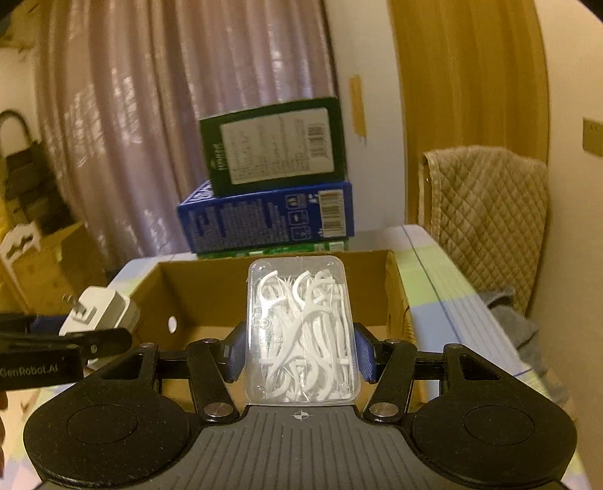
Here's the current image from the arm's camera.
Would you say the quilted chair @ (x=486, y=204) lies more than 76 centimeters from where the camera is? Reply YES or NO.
NO
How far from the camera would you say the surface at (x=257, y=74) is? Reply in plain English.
Estimated at 114.3 centimeters.
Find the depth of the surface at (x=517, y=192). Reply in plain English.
The surface at (x=517, y=192) sits about 55.0 centimeters away.
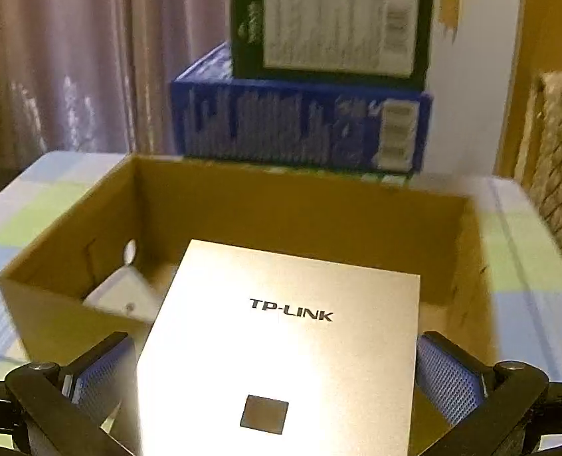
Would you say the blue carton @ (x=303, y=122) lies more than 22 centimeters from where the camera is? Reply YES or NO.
YES
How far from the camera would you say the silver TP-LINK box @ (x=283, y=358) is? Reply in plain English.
Estimated at 13.7 centimeters.
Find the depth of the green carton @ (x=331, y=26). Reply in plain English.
The green carton @ (x=331, y=26) sits about 46.3 centimeters away.
